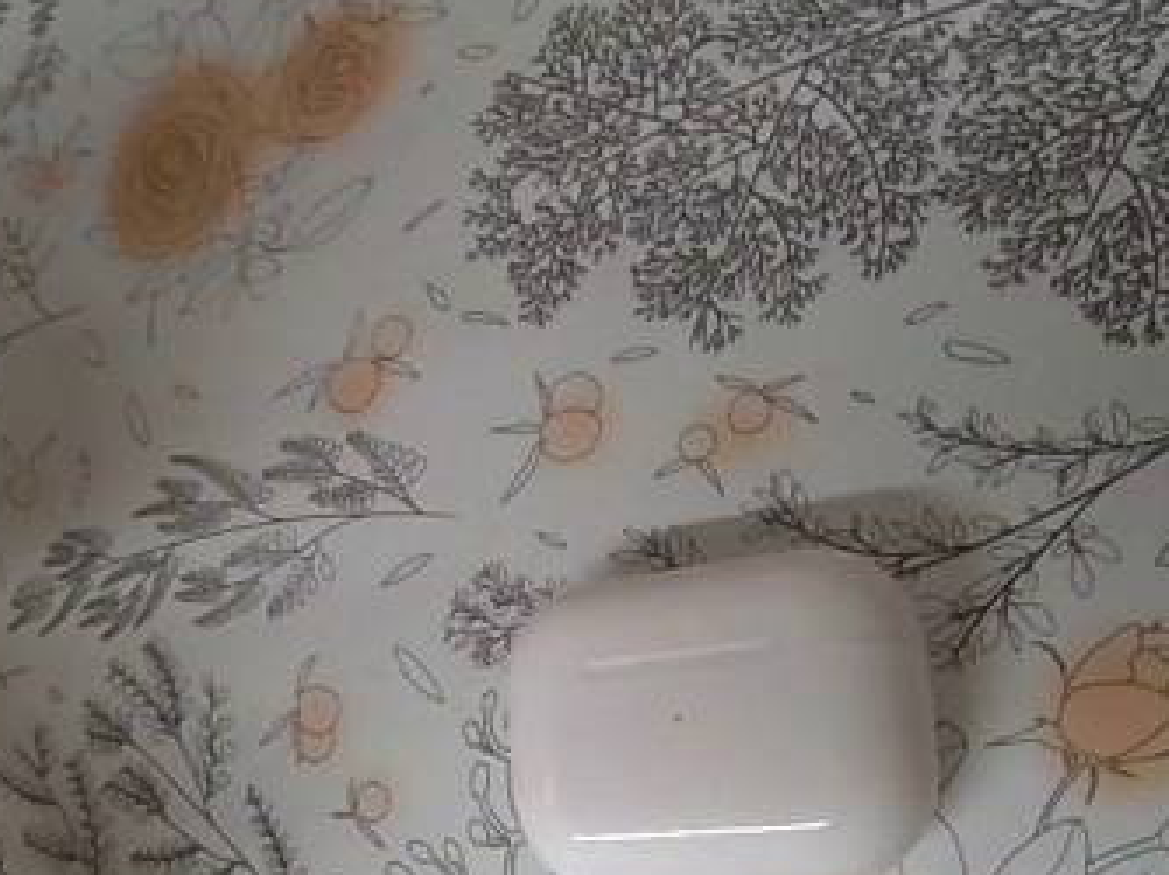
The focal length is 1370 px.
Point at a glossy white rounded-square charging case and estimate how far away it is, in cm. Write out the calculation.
Location: (722, 719)
Opposite edges: (511, 738), (934, 708)
Span in pixels = sqrt((934 - 511)^2 + (738 - 708)^2) = 424 px
Physical span ≈ 5.8 cm
Depth = focal length * physical span / span in pixels = 1370 * 5.8 / 424 = 18.7 cm
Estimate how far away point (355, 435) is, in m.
0.251
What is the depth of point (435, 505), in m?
0.238
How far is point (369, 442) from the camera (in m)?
0.249
